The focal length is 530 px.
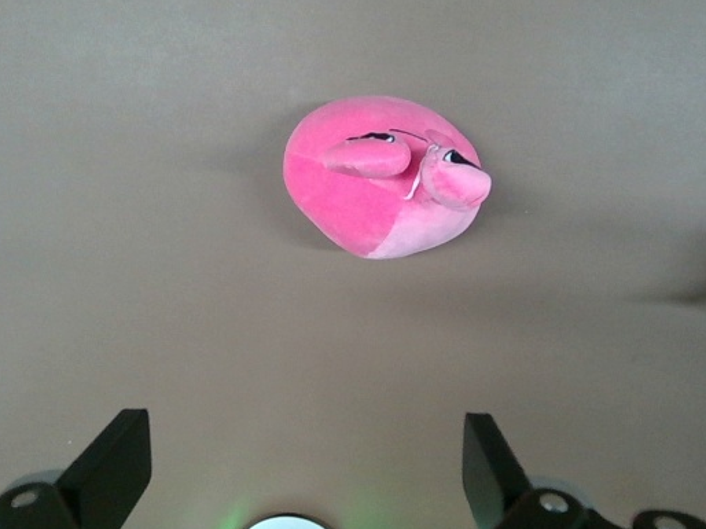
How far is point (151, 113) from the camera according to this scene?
1.790 ft

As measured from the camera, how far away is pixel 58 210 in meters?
0.57

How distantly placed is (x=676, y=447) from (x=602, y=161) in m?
0.35

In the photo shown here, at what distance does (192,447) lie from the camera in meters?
0.65

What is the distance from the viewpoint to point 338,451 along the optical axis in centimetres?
64.8

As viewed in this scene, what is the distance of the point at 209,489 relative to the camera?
2.183 ft

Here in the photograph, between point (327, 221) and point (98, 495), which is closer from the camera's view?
point (98, 495)

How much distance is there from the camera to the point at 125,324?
60.9cm

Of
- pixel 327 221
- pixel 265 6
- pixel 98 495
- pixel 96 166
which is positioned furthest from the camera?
pixel 96 166

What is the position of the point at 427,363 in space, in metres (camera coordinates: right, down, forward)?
(0.085, 0.113, 0.616)

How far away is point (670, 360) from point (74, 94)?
28.19 inches

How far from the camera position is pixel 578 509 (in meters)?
0.11

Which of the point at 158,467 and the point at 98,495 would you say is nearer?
the point at 98,495

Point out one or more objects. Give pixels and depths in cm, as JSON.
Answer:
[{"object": "hot-pink round pink toy", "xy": [378, 176], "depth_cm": 38.6}]

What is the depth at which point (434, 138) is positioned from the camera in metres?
0.43

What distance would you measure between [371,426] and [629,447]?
306 mm

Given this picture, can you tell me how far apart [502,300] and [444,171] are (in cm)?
25.6

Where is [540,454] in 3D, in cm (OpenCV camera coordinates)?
(22.3, 22.5, 64.4)
